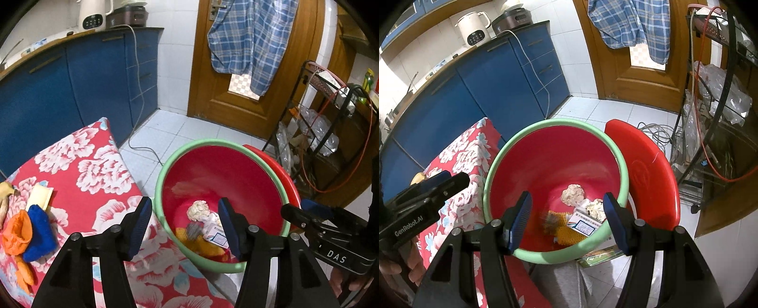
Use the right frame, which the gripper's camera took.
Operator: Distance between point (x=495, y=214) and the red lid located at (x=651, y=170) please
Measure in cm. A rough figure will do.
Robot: It's about 30 cm.
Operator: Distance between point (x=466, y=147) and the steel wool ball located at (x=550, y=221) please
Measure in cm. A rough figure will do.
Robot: It's about 31 cm.
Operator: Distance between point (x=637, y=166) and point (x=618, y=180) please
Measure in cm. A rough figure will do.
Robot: It's about 11 cm.
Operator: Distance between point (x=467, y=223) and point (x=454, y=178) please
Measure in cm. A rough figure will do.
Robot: It's about 11 cm.
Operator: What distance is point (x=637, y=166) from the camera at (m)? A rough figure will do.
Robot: 0.29 m, roughly.
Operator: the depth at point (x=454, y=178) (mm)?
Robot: That's 121 mm.
